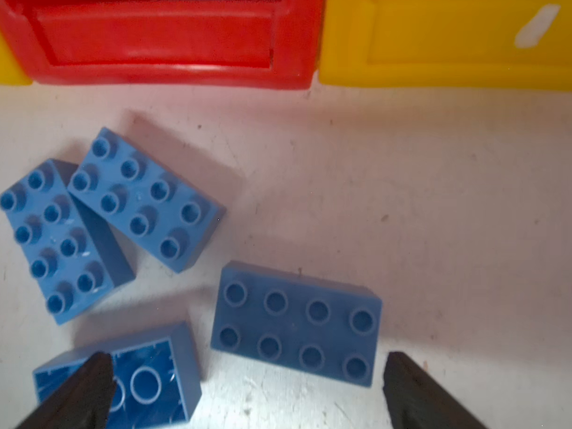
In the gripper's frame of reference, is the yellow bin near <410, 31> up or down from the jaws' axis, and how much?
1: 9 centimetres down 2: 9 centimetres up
2
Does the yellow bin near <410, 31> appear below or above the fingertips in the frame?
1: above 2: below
1
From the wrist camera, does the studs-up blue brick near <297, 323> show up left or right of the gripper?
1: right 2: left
1
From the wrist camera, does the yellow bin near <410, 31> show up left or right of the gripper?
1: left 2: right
2
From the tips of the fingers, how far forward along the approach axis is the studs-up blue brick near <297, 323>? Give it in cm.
3 centimetres
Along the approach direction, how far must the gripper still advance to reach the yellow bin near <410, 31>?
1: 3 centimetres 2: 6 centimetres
2
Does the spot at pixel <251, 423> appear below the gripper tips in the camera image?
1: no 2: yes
2
